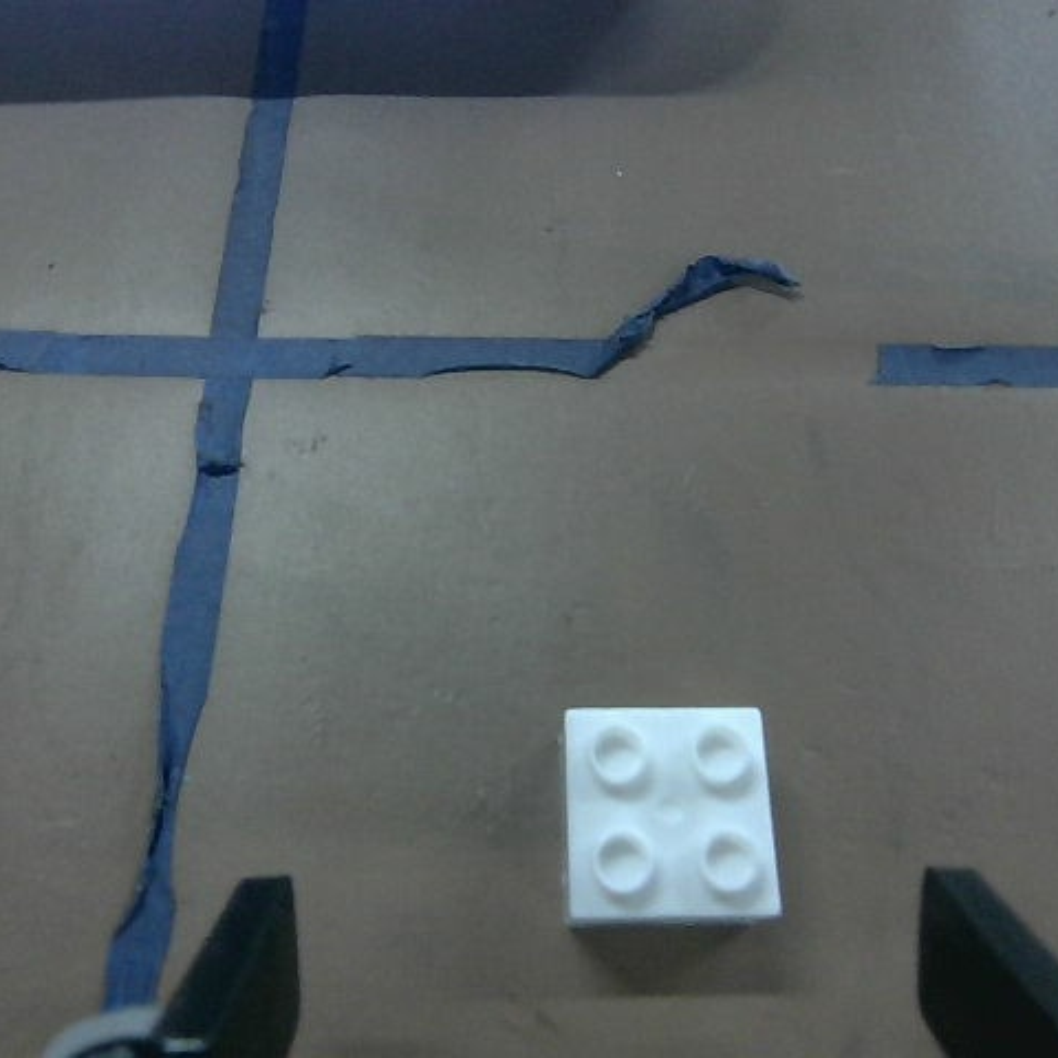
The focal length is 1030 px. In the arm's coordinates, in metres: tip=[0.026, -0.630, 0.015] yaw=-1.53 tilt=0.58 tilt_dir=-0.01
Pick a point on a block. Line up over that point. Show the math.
Block: pixel (671, 847)
Where the gripper would land: (602, 898)
Gap right in the picture ≈ 0.010 m
Gap up in the picture ≈ 0.006 m
Picture right, in the arm's axes = (cos(yaw), sin(yaw)) = (cos(-1.53), sin(-1.53)) = (0.041, -0.999)
Picture up, in the arm's axes = (-sin(yaw), cos(yaw)) = (0.999, 0.041)
Move = gap right × picture right + gap up × picture up = 0.010 × (0.041, -0.999) + 0.006 × (0.999, 0.041) = (0.006, -0.010) m
New position = tip + move = (0.026, -0.630) + (0.006, -0.010) = (0.032, -0.640) m
Length of the move = √(0.006² + (-0.010)²) = 0.012 m
Already lined up (within 0.02 m)? 0.012 < 0.02, so yes
